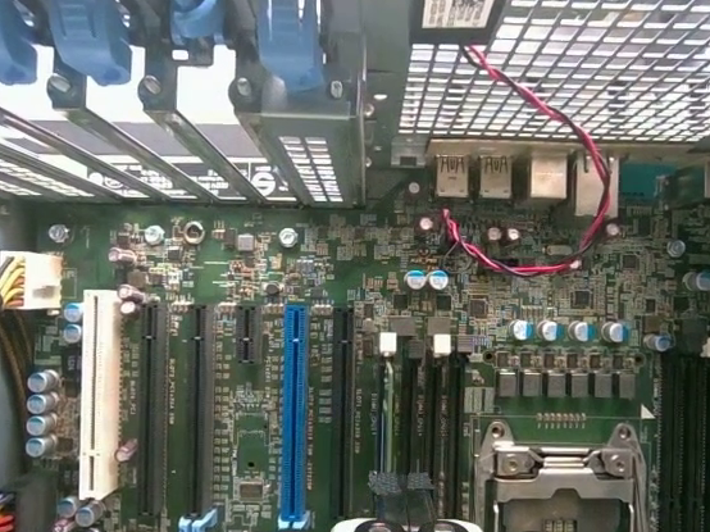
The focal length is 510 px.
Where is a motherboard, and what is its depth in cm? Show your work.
Position in the image: (290, 358)
Endpoints: (58, 403), (661, 380)
Size in pixels = sqrt((661 - 58)^2 + (403 - 380)^2) = 603 px
Actual size: about 26.7 cm
Distance = focal length * actual size / size in pixels = 510 * 26.7 / 603 = 22.6 cm
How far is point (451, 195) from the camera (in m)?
0.206
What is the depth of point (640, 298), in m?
0.224
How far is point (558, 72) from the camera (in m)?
0.132
